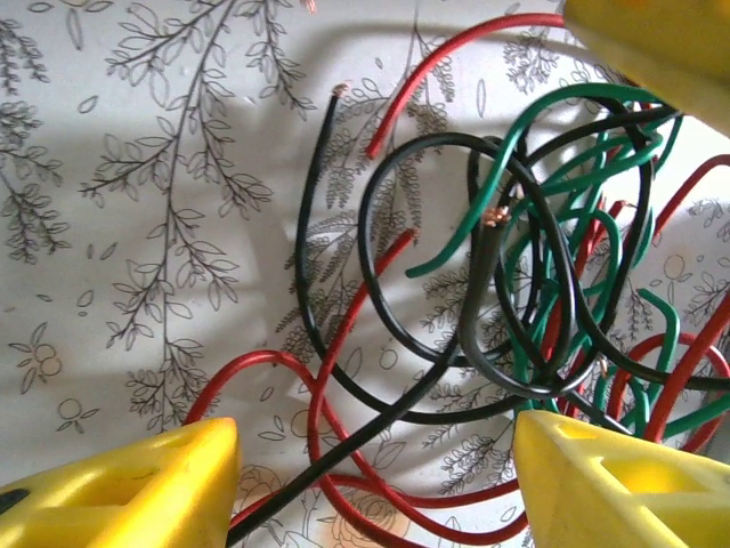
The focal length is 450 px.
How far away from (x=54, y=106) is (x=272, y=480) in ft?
0.389

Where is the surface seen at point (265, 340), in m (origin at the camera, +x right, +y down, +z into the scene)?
(-0.030, 0.019, 0.130)

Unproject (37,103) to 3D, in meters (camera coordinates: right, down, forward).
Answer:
(-0.083, -0.043, 0.110)

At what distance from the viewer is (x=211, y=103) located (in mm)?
119

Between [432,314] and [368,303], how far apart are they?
21 mm

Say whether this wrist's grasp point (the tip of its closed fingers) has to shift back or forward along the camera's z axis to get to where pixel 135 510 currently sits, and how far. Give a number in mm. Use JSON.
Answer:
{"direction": "back", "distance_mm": 34}

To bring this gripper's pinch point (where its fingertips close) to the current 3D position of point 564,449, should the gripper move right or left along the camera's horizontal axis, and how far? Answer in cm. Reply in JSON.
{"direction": "right", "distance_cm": 3.0}

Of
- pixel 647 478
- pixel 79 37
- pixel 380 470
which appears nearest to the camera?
pixel 647 478

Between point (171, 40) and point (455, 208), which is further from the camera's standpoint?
point (455, 208)

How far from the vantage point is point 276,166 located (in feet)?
0.408

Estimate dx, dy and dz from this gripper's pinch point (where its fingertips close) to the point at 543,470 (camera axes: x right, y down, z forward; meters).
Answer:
(0.029, 0.000, -0.015)

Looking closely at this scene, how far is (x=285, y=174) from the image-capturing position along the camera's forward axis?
0.411 ft

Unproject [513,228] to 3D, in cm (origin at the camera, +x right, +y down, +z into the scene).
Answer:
(4.6, -1.5, 14.2)

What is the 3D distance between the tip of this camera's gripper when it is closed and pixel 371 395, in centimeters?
4.0

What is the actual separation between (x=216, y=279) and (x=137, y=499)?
7.0 cm

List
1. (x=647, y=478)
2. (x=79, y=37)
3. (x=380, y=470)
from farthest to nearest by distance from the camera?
(x=380, y=470)
(x=79, y=37)
(x=647, y=478)

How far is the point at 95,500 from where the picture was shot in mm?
69

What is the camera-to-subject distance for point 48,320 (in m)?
0.116

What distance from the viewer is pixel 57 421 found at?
4.71 inches

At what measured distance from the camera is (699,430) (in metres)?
0.171

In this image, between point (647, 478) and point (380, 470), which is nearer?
point (647, 478)

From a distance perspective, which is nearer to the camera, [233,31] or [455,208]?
[233,31]

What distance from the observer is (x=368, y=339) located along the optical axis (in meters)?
0.137

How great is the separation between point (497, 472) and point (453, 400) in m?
0.033

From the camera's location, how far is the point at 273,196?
125 mm

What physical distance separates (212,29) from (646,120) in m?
0.122

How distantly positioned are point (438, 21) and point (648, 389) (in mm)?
132
